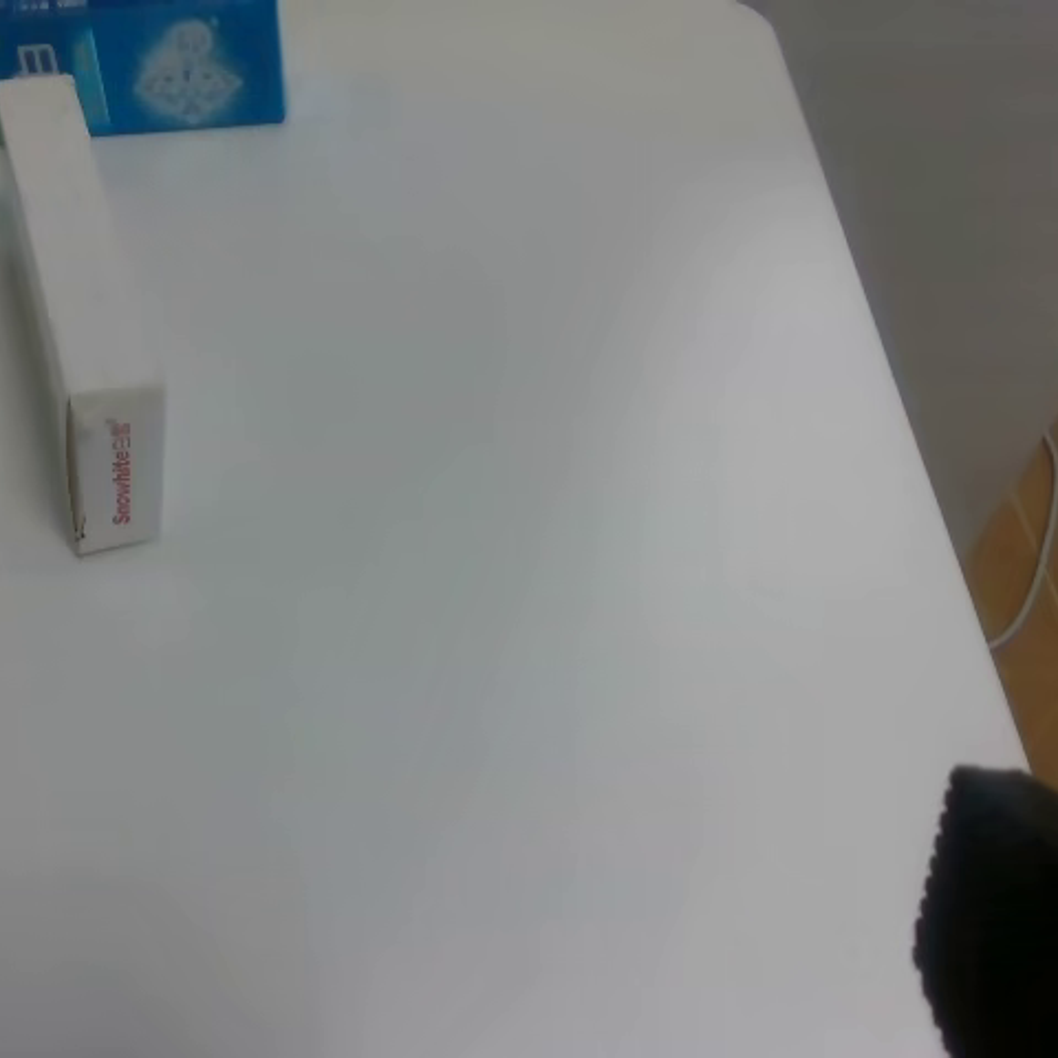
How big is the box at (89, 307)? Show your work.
Real size ≈ 16.5 cm
Edge pixels: (50, 77), (130, 542)
Size in the image = √((130 − 50)² + (542 − 77)²) = 472 px
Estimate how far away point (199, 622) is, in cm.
42.6
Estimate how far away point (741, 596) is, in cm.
44.0
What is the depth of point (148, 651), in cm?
41.9
